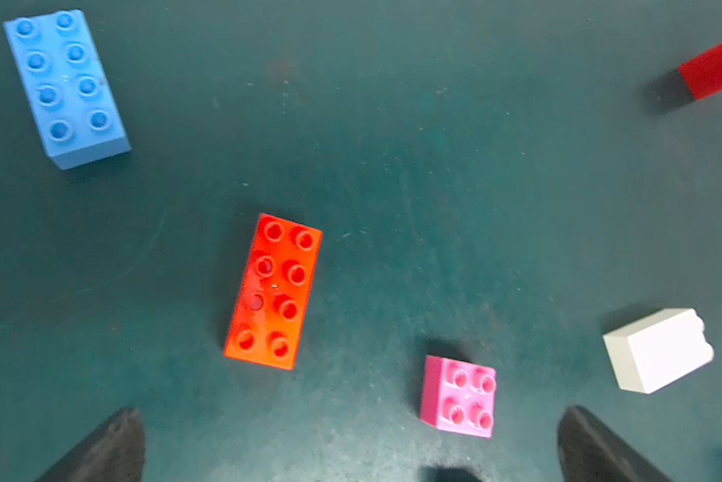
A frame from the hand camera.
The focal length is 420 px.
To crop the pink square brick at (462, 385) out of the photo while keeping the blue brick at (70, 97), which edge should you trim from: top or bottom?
Bottom
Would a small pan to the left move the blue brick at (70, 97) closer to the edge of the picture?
No
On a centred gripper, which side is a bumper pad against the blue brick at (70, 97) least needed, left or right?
Right
